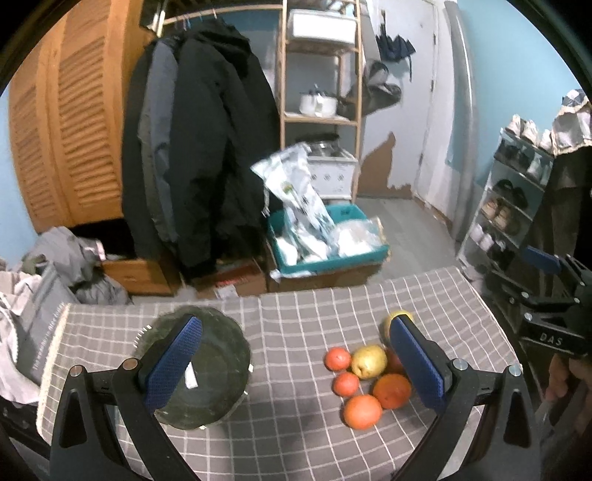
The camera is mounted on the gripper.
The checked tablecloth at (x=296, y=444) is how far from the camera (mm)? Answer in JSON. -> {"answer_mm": 249}
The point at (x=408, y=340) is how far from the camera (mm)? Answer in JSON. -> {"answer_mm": 86}
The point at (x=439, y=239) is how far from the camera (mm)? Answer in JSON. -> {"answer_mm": 1389}
